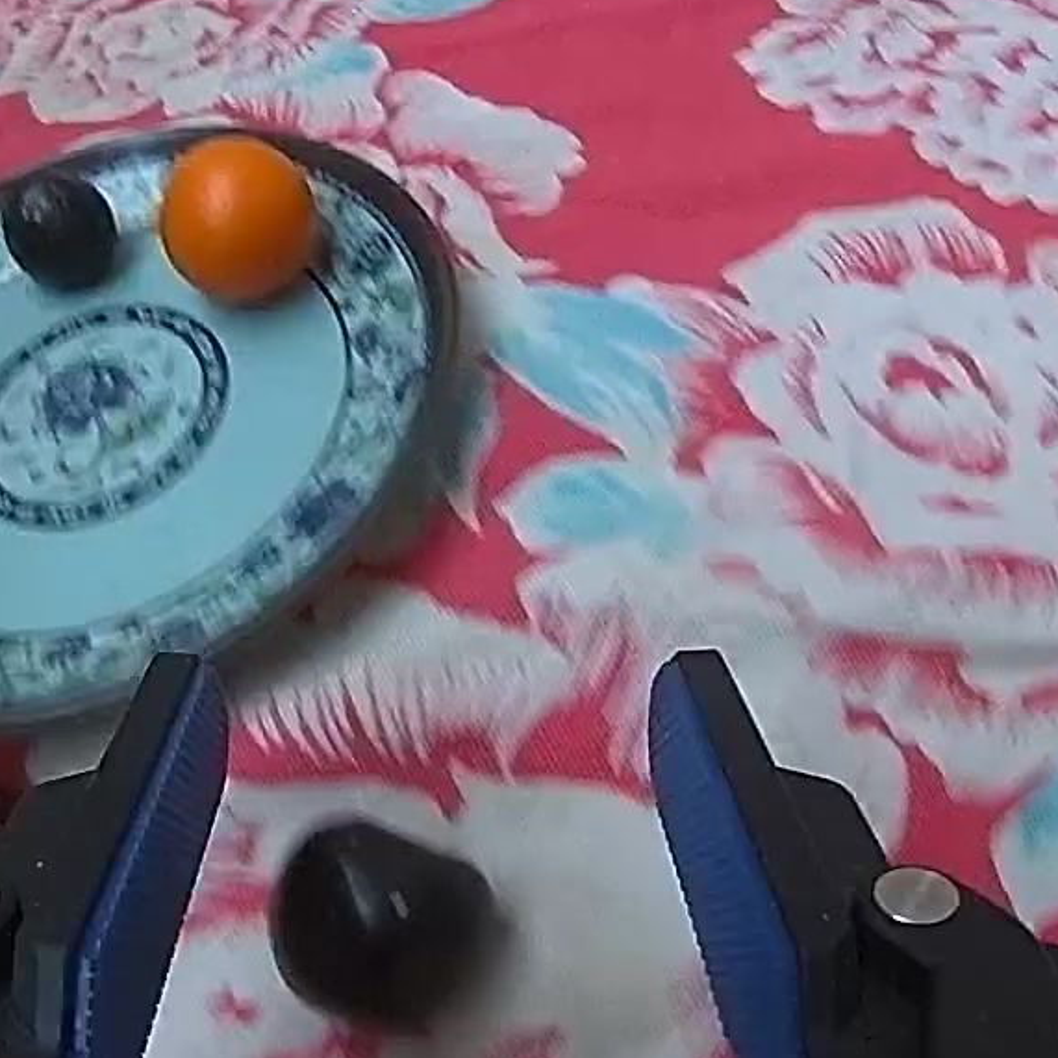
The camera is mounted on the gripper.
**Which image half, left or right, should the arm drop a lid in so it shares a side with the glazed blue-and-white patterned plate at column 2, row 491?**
left

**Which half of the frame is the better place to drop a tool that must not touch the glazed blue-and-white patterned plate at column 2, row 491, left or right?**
right

